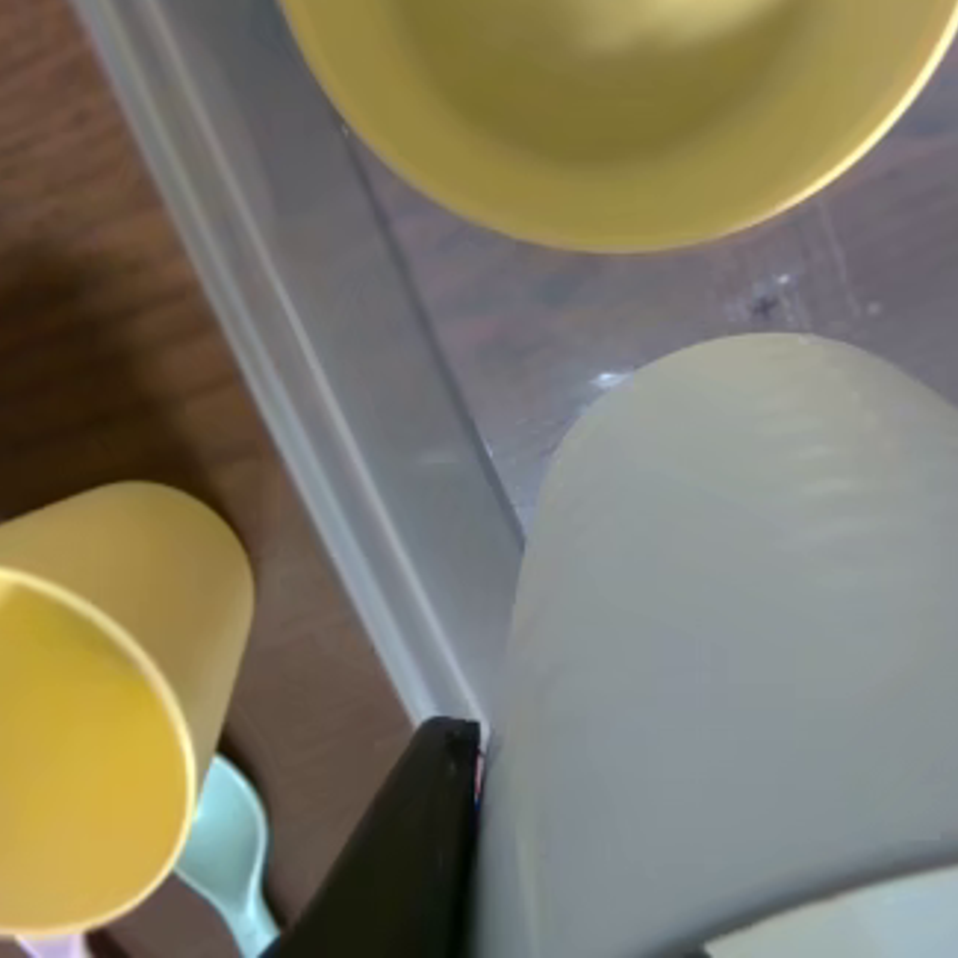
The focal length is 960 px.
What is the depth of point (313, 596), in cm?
25.5
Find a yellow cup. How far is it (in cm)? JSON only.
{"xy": [623, 63], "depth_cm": 19.8}
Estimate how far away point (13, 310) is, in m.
0.238
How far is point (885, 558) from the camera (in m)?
0.074
